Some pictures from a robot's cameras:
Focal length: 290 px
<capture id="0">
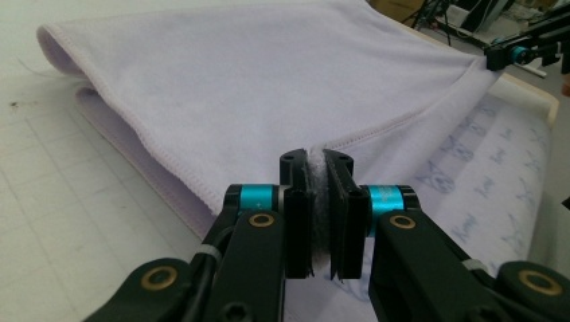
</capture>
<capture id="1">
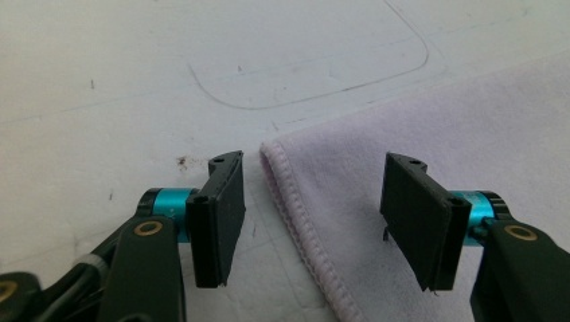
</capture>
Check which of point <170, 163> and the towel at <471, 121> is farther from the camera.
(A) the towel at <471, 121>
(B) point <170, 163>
(A) the towel at <471, 121>
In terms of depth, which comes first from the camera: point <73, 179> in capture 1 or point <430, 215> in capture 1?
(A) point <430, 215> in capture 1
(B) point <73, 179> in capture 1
(A) point <430, 215> in capture 1
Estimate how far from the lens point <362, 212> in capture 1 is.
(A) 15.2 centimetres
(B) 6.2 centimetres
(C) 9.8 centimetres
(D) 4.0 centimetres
(C) 9.8 centimetres
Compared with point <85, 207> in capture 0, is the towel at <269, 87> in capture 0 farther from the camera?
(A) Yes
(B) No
(A) Yes
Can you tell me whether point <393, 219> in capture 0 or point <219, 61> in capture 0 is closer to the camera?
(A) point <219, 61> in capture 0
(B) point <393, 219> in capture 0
(B) point <393, 219> in capture 0
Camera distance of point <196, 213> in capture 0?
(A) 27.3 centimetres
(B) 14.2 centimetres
(B) 14.2 centimetres
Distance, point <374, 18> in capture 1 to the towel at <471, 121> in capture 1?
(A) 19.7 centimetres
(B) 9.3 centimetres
(B) 9.3 centimetres
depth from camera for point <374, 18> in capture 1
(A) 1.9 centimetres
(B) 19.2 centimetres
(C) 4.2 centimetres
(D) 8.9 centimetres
(B) 19.2 centimetres
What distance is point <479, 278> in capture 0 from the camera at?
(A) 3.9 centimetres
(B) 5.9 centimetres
(B) 5.9 centimetres
